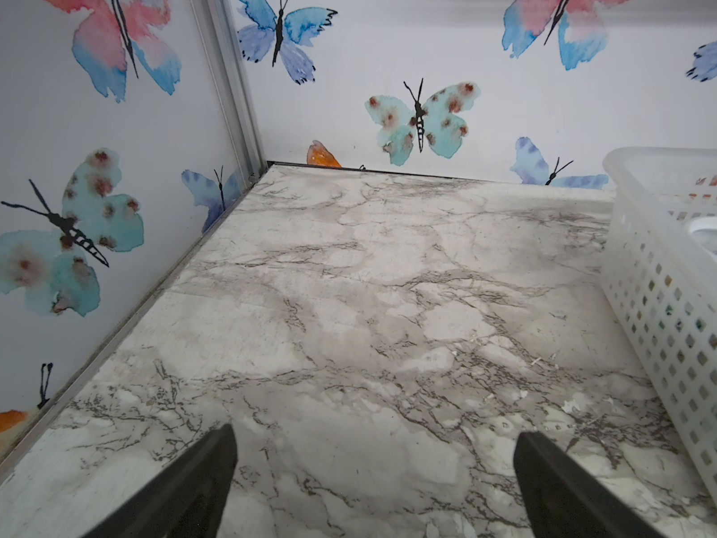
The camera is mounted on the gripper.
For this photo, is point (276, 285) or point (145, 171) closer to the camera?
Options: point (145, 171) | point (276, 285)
point (276, 285)
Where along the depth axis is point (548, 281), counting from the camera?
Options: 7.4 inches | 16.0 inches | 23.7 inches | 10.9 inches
10.9 inches
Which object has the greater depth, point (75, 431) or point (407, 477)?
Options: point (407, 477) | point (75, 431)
point (75, 431)
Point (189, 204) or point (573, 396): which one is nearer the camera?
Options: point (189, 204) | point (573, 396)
point (573, 396)
